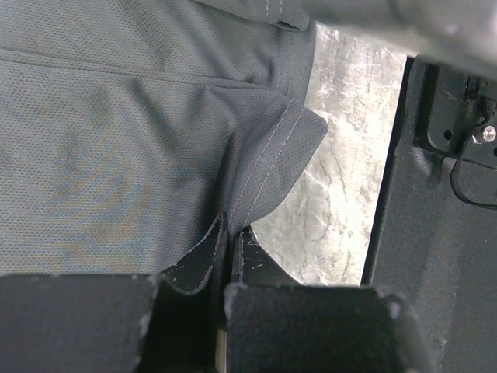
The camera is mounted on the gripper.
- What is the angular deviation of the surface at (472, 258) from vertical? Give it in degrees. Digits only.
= 90
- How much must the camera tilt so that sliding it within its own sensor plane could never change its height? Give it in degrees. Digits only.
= 14
